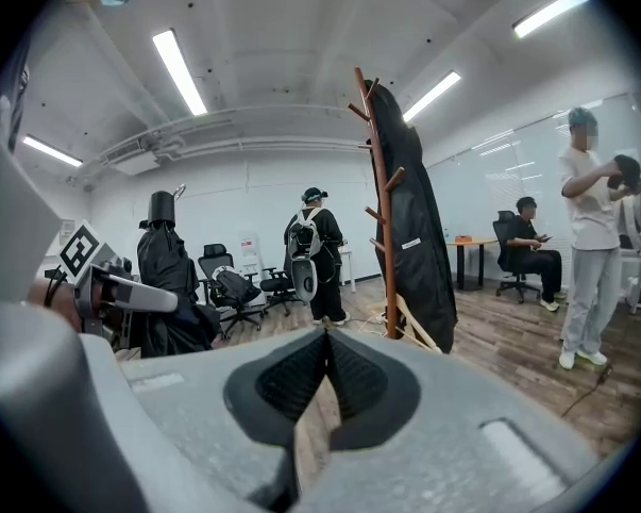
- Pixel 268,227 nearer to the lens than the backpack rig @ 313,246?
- nope
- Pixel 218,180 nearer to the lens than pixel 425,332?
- nope
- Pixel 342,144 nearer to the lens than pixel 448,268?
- nope
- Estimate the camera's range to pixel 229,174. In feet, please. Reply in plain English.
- Roughly 8.8 feet.
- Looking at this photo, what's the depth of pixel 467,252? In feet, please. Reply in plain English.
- Approximately 8.0 feet.
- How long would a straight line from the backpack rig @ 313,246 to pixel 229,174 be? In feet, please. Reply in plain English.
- I get 8.3 feet.
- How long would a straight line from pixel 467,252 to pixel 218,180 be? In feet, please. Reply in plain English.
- They're about 16.4 feet apart.
